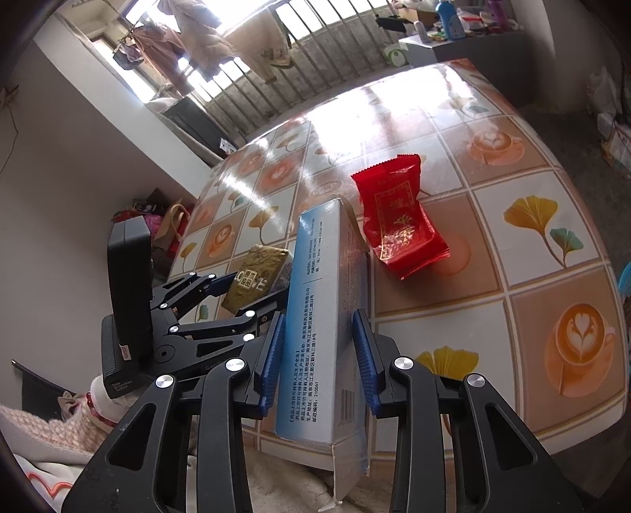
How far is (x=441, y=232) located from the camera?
194mm

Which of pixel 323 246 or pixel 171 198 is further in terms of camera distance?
pixel 171 198

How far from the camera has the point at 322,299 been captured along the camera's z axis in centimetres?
12.0

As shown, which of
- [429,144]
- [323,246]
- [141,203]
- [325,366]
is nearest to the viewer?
[325,366]

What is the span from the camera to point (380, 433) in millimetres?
137

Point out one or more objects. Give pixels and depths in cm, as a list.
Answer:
- blue-and-white medicine box (327,316): 11.2 cm
- table (513,245): 15.0 cm
- red snack packet (398,213): 19.2 cm
- pack (256,276): 21.2 cm

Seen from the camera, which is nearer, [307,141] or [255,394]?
[255,394]

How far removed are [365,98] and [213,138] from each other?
1.560 metres

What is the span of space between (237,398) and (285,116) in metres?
2.438

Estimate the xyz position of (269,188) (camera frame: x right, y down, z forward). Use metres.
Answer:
(-0.088, -0.119, 0.390)

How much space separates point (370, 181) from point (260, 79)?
7.806 ft

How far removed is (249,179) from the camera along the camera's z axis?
0.455 metres

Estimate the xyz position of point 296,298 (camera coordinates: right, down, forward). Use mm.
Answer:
(-13, 21, 128)

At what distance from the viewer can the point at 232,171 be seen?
1.765 ft

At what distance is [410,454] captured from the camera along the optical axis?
0.140 ft

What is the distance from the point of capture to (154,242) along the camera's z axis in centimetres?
107.6

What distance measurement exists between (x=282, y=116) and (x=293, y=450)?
2503 mm

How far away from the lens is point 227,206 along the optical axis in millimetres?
446
